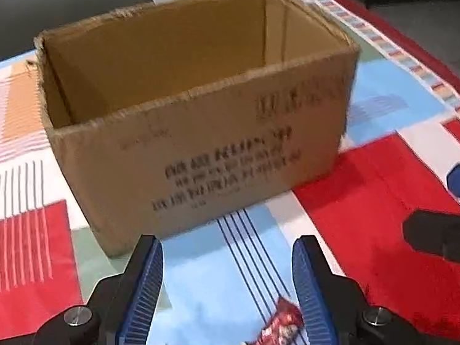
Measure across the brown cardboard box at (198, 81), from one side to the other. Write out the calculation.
True size ≈ 20.1 cm
Opposite edges: (170, 2), (244, 206)
Size in the image = √((244 − 170)² + (206 − 2)²) = 217 px
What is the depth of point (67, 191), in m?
0.370
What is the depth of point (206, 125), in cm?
25.0
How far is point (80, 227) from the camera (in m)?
0.337
